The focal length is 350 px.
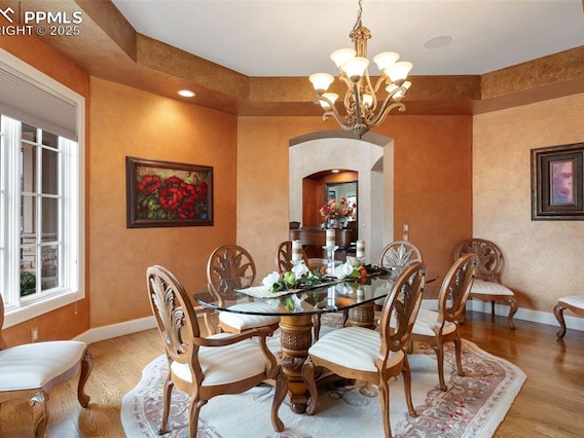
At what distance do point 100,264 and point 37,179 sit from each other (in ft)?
3.37

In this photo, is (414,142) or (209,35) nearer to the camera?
(209,35)

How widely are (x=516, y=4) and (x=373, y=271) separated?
97.0 inches

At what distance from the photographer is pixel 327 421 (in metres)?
2.13

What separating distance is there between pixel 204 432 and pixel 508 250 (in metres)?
4.33

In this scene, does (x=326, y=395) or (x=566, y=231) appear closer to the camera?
(x=326, y=395)

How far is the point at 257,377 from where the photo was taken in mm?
1873

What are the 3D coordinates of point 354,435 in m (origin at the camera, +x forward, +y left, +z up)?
(2.00, -0.36, -1.25)

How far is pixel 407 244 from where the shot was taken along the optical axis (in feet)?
12.1

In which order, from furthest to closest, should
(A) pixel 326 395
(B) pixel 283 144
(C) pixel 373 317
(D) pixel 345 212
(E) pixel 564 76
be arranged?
1. (D) pixel 345 212
2. (B) pixel 283 144
3. (E) pixel 564 76
4. (C) pixel 373 317
5. (A) pixel 326 395

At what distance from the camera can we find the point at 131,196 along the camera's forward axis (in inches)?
148

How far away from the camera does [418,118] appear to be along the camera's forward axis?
192 inches

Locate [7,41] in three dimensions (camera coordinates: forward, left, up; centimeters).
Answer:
(243, 204, 127)

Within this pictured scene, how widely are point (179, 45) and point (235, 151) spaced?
162 centimetres

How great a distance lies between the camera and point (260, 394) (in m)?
2.42

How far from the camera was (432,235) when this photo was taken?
16.1 ft

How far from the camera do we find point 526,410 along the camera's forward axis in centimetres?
230

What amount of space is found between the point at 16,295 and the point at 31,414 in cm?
94

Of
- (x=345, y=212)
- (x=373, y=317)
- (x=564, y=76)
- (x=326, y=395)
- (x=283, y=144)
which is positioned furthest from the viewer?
(x=345, y=212)

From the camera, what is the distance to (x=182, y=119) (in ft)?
13.8

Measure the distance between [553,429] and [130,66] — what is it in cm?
427

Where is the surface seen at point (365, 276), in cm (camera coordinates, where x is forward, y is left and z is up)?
(292, -62, -48)
